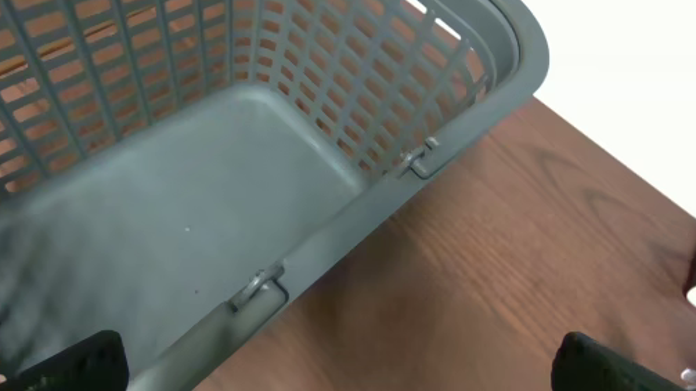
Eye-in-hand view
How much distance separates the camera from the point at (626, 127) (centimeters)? 62.5 centimeters
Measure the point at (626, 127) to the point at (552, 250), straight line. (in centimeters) 22.0 centimeters
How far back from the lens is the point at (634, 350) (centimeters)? 51.4 centimeters
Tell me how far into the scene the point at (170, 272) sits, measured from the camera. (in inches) 16.3 inches
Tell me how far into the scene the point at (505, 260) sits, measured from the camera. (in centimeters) 53.2 centimeters
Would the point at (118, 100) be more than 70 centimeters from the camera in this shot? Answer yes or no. No
